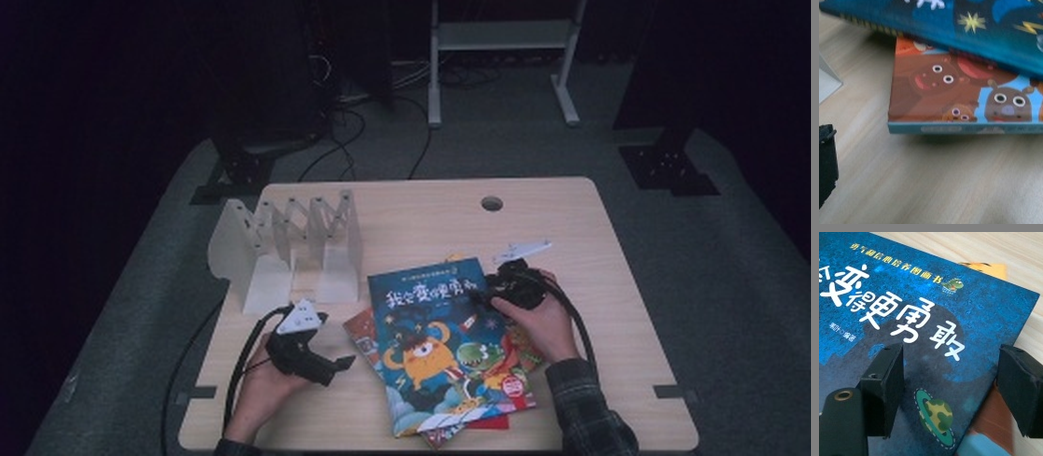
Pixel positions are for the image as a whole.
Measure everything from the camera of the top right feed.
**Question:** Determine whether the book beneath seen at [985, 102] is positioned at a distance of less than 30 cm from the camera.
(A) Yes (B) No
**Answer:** (A)

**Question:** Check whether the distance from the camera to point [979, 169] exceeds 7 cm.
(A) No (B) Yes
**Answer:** (B)

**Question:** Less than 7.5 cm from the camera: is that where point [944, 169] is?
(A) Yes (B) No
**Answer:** (B)

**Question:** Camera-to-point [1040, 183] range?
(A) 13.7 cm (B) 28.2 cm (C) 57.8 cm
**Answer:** (A)

